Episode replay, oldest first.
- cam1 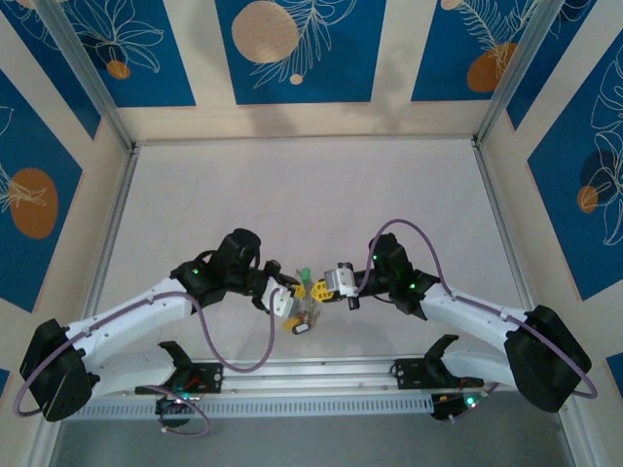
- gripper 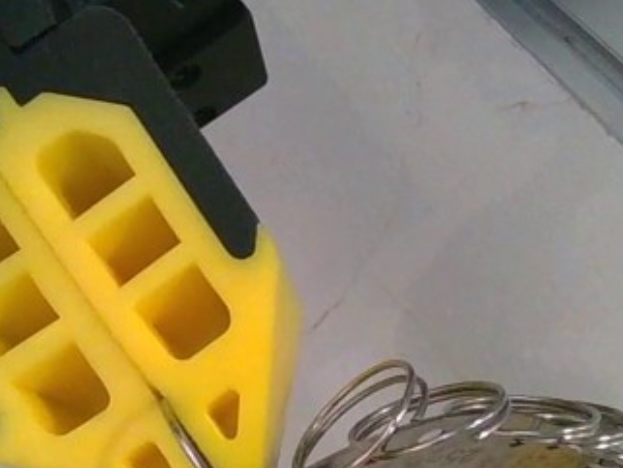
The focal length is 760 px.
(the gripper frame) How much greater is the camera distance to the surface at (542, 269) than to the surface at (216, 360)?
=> Around 16 centimeters, I think.
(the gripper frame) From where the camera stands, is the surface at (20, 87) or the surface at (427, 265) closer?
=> The closer one is the surface at (20, 87).
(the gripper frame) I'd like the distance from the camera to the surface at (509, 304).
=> 26 centimeters from the camera.
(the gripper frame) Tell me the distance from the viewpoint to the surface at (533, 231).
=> It's roughly 27 centimeters from the lens.
